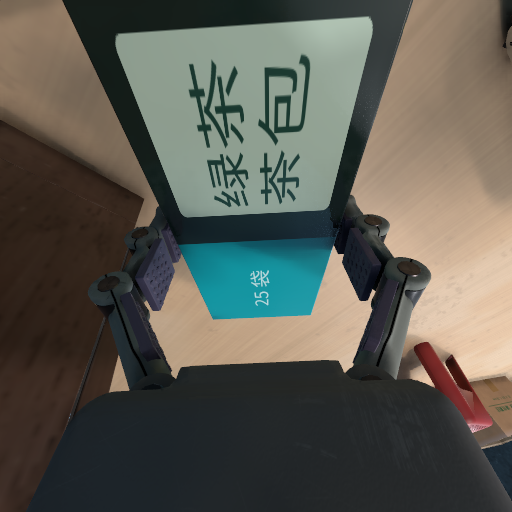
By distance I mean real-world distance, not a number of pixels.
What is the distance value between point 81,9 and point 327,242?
0.396 feet

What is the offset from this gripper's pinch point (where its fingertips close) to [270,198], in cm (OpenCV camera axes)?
(0.6, -0.7, -3.2)

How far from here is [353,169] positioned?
9.6cm

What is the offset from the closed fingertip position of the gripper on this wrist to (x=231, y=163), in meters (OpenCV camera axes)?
(-0.009, -0.017, -0.046)

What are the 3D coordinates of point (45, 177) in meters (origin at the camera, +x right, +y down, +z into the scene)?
(-0.232, -0.087, 0.269)

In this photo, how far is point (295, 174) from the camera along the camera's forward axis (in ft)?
0.320

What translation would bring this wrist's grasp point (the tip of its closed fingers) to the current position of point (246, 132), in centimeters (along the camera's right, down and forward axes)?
(-0.3, -2.4, -5.5)

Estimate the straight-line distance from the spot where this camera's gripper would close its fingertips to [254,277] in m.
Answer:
0.038

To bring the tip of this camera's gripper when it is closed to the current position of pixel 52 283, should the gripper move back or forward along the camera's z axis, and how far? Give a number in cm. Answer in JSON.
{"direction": "forward", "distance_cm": 6.1}

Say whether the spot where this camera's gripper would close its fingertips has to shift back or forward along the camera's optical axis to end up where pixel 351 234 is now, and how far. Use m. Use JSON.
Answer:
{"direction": "back", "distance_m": 0.028}

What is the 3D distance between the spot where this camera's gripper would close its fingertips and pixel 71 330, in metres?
0.167

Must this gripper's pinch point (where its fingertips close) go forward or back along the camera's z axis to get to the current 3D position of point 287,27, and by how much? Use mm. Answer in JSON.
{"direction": "back", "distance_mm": 76}

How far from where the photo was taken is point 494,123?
395 millimetres

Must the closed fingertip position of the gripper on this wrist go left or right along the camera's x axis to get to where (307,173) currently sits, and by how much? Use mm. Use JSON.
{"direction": "right", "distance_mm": 21}

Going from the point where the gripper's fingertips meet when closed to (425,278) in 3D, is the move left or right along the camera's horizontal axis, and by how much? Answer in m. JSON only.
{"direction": "right", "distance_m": 0.059}

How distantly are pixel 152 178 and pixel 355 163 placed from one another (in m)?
0.080

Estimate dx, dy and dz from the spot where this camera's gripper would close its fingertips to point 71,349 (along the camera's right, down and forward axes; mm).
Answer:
(-135, 87, 39)

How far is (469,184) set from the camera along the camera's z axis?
0.468 meters

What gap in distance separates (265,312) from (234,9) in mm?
178

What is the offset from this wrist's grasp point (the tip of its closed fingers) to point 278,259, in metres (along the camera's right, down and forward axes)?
(0.013, 0.020, 0.004)
